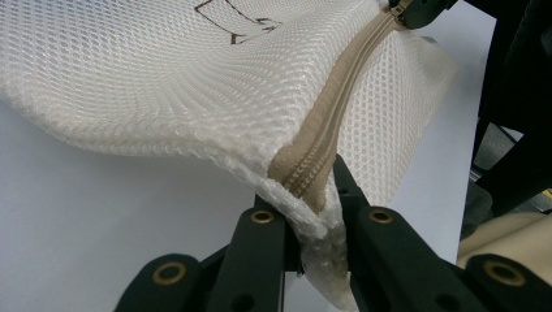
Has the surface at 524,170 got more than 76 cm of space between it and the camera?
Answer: No.
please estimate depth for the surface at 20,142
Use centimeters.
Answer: About 13.2 cm.
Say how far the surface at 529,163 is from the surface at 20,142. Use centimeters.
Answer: About 48.2 cm.
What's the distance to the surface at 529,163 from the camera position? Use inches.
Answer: About 13.6 in.
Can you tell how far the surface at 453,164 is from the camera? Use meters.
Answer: About 0.206 m.
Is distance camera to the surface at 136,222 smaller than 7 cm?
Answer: No.
